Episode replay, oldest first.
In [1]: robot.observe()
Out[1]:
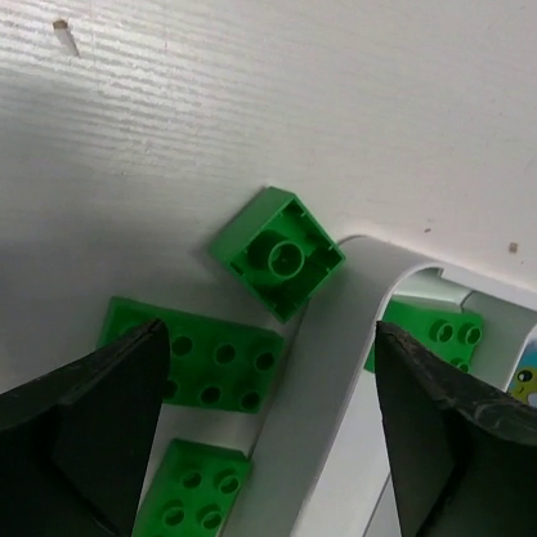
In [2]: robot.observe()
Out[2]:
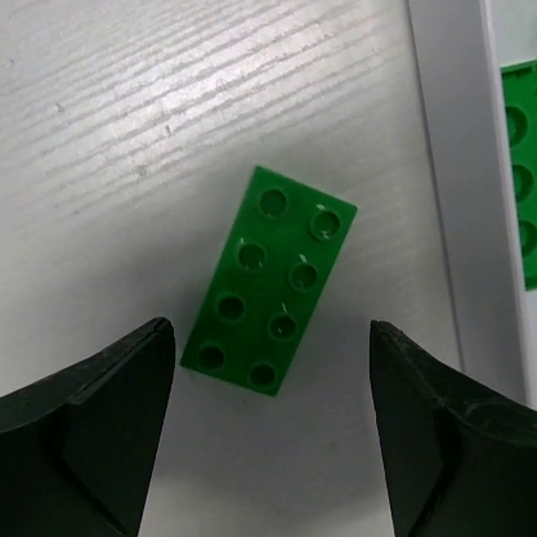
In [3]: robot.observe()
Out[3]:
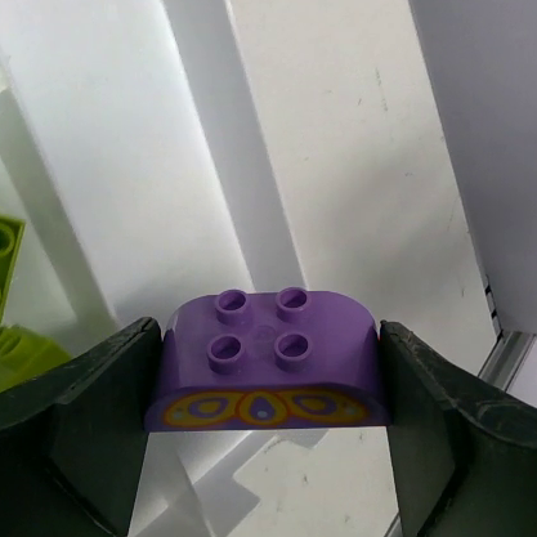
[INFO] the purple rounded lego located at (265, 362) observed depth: 5 in.
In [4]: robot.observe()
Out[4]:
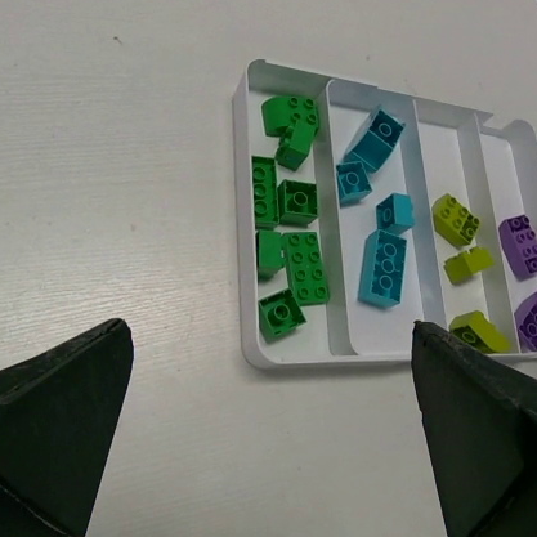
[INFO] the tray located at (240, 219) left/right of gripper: Left.
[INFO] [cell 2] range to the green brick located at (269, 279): 6 in.
